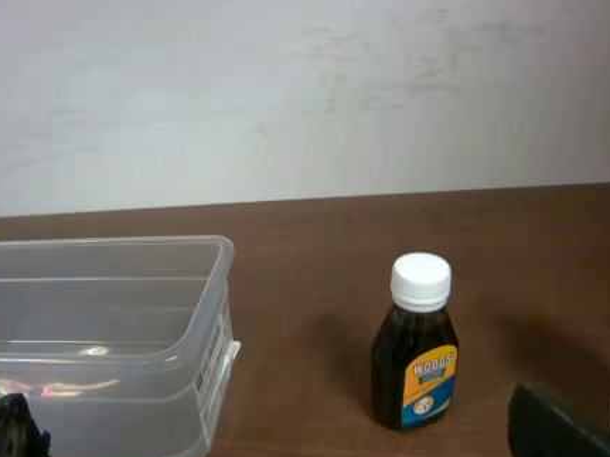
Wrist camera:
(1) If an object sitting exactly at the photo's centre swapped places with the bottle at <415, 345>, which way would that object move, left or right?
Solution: right
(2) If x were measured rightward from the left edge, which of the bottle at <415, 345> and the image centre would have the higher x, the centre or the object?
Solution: the object
